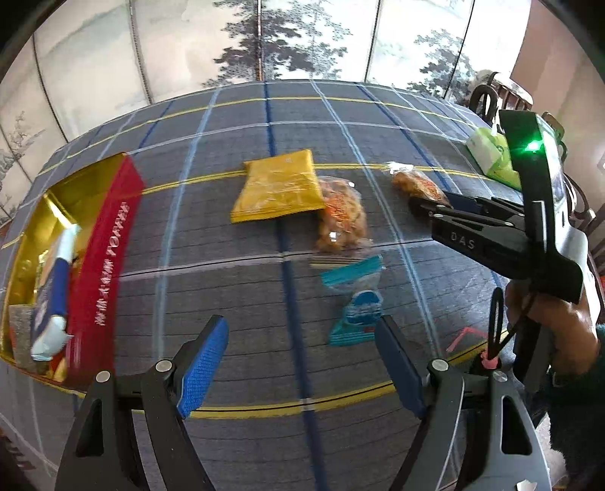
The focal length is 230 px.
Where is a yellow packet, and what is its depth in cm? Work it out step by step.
Location: (282, 184)
Endpoints: (240, 192), (317, 178)
Size in the image = sqrt((317 - 240)^2 + (192 - 178)^2) = 78 px
Real size: about 6.5 cm
Depth = focal length * real size / size in the image = 230 * 6.5 / 78 = 19.2 cm
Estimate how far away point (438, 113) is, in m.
0.393
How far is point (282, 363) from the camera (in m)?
0.139
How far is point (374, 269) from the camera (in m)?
0.152
